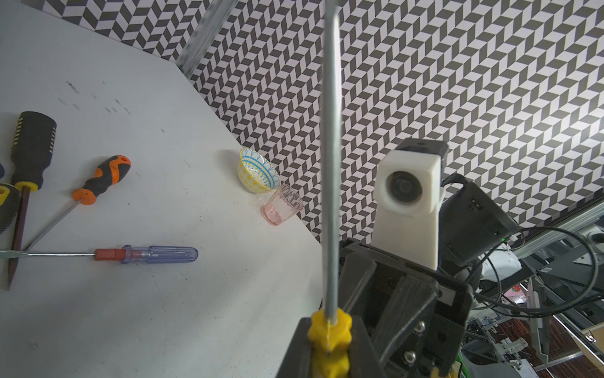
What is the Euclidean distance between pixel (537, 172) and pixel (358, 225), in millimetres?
Close to 486 millimetres.
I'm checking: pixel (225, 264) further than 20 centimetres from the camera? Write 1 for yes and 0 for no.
1
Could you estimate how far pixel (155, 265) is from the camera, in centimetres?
The camera is 27.0 centimetres from pixel (155, 265).
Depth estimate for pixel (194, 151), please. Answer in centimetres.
Approximately 45.3 centimetres.
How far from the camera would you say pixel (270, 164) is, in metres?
Estimated at 0.584 metres.
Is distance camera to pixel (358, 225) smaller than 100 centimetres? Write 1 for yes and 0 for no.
1
